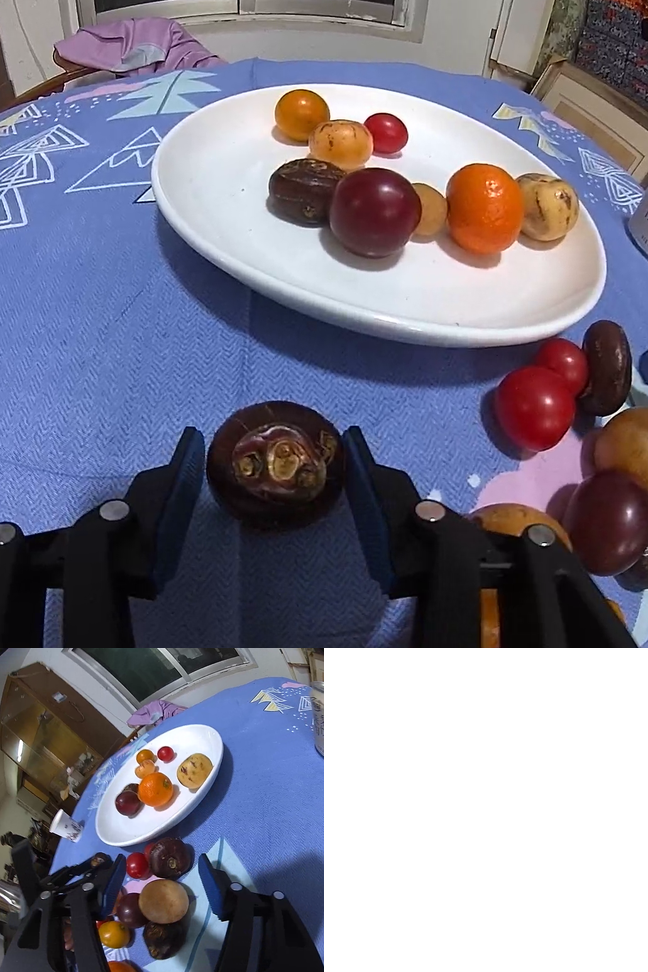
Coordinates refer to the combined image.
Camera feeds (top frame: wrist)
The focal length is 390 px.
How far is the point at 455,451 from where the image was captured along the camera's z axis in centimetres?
13.2

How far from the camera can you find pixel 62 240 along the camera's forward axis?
6.93 inches

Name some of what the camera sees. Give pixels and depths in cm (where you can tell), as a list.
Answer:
- red tomato (535, 407): 12.0 cm
- dark plum (374, 212): 15.1 cm
- purple garment (138, 46): 67.4 cm
- white oval plate (252, 256)
- dark brown water chestnut (277, 467)

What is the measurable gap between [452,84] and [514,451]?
19.60 inches

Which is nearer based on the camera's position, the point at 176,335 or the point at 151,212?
the point at 176,335

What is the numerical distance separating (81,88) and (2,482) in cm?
46.3

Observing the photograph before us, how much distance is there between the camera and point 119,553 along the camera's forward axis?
0.196 feet

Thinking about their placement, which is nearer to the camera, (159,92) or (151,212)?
(151,212)

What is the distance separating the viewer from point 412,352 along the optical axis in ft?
0.52

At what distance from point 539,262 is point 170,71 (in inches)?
17.34

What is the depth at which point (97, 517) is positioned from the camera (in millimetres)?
66

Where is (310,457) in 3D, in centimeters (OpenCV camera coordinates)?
(-0.3, 3.6, 10.1)

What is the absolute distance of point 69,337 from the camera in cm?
13.9

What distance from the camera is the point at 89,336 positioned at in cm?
14.1

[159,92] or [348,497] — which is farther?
[159,92]

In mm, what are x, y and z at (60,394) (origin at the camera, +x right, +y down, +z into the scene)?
(-101, 27, 122)

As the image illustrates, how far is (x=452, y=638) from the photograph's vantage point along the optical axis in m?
0.04

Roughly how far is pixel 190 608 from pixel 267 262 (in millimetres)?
137
